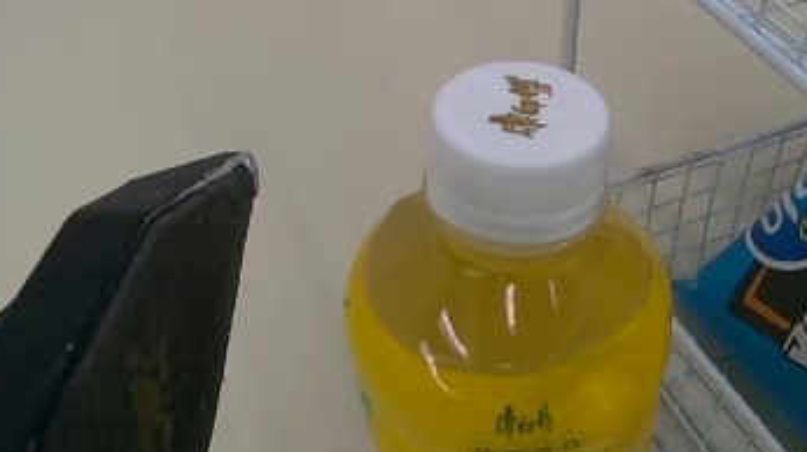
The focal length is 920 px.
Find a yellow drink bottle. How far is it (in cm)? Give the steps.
Location: (504, 397)
Edges: (353, 356), (668, 356)
Apparent size = 668 - 353 = 315 px
Actual size ≈ 5.8 cm
Depth = focal length * actual size / apparent size = 920 * 5.8 / 315 = 16.9 cm
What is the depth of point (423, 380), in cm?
15.9
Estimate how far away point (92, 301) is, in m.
0.066
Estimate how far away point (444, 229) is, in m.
0.156
